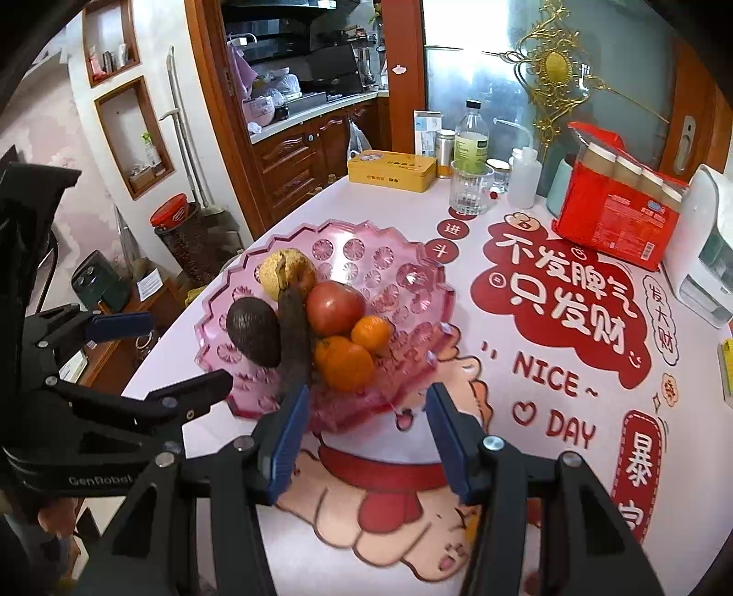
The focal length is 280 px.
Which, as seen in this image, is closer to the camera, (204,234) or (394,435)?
(394,435)

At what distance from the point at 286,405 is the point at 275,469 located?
34 millimetres

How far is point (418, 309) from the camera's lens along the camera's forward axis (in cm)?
29.8

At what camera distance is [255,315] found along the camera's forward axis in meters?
0.268

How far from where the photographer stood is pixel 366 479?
23.0cm

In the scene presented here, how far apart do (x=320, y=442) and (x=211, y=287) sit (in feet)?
1.043

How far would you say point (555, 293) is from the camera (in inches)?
13.71

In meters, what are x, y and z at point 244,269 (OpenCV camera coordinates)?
(-0.161, -0.060, 0.339)

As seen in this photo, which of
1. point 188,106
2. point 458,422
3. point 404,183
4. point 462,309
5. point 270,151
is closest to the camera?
point 458,422

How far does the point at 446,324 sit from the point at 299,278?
167 mm

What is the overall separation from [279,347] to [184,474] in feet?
0.703

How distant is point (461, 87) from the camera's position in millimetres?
468

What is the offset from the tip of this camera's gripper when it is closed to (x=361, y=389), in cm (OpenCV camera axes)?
(-0.6, 2.9, 11.3)

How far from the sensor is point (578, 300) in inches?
13.24

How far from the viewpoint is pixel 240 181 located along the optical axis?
1.045m

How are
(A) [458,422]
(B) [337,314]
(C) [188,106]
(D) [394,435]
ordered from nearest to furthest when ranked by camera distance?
(A) [458,422] → (D) [394,435] → (B) [337,314] → (C) [188,106]

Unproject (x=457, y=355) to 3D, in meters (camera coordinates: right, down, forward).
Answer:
(0.102, 0.045, 0.304)

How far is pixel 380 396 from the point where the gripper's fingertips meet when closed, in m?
0.098

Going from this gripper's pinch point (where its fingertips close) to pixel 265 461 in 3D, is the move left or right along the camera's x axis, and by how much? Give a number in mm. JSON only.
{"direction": "left", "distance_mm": 33}

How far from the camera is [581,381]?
0.262m

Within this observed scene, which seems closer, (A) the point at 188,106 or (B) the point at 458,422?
(B) the point at 458,422

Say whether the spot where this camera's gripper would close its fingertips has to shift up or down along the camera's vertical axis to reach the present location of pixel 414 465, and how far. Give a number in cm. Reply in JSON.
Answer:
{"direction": "down", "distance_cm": 10.4}

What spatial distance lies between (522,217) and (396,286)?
1.133 feet

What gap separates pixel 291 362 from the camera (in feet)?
0.848

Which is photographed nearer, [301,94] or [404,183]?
[404,183]

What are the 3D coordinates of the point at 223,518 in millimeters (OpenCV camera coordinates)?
(-35, 50, 49)

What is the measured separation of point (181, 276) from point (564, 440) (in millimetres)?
1607
